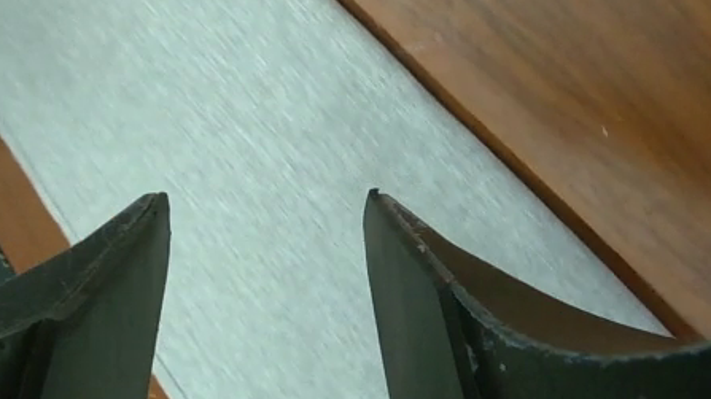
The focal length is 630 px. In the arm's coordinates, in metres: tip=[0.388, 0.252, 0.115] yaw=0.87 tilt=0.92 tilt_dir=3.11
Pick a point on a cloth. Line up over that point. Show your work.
Cloth: at (142, 45)
Spot straight below the gripper: (444, 136)
Offset right in the picture ~ -0.163 m
Offset up in the picture ~ 0.026 m
Picture right, in the arm's axes = (cos(yaw), sin(yaw)) = (cos(0.87), sin(0.87)) = (0.645, 0.764)
Picture up, in the arm's axes = (-sin(yaw), cos(yaw)) = (-0.764, 0.645)
Move = offset right * picture right + offset up * picture up = -0.163 * (0.645, 0.764) + 0.026 * (-0.764, 0.645) = (-0.125, -0.108) m
New position = tip + move = (0.388, 0.252) + (-0.125, -0.108) = (0.263, 0.144) m
Distance to move = sqrt((-0.125)**2 + (-0.108)**2) = 0.165 m
Already lined up (within 0.02 m)? 0.165 >= 0.02, so no
